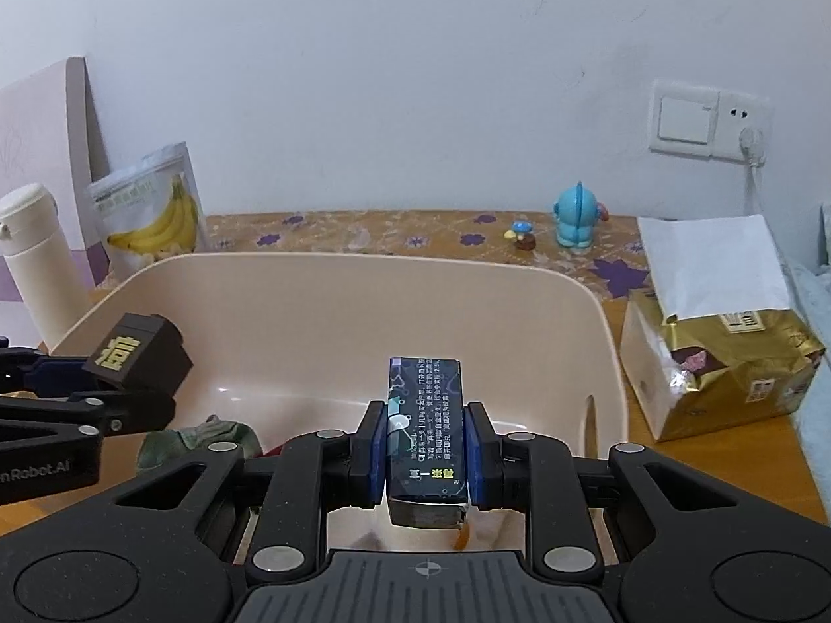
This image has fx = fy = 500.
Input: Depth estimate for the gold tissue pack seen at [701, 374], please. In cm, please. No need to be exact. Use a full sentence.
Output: The distance from the camera to the gold tissue pack seen at [701, 374] is 27 centimeters.
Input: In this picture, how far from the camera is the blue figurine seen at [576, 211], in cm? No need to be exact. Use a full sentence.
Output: The z-distance from the camera to the blue figurine seen at [576, 211] is 50 centimeters.
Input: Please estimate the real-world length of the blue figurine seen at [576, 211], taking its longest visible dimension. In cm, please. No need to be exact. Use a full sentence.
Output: The estimate for the length of the blue figurine seen at [576, 211] is 7 centimeters.
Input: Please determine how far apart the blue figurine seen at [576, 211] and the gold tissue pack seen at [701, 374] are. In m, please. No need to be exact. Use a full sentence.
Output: The distance separating the blue figurine seen at [576, 211] and the gold tissue pack seen at [701, 374] is roughly 0.27 meters.
